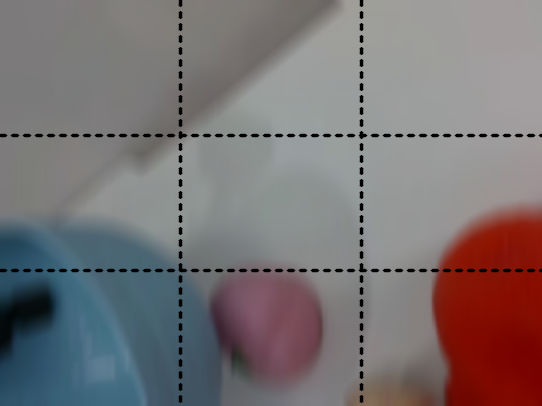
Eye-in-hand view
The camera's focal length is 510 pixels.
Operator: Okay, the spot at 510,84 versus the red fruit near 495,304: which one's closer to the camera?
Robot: the red fruit near 495,304
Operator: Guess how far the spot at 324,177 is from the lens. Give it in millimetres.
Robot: 303 millimetres
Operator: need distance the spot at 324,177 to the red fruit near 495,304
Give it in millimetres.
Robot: 163 millimetres
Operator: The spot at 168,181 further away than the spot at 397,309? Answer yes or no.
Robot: yes
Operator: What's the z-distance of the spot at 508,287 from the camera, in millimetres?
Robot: 150 millimetres
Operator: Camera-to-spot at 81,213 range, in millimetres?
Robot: 588 millimetres
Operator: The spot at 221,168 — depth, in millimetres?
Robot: 392 millimetres
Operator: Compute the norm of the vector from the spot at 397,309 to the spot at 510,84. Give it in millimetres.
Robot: 114 millimetres
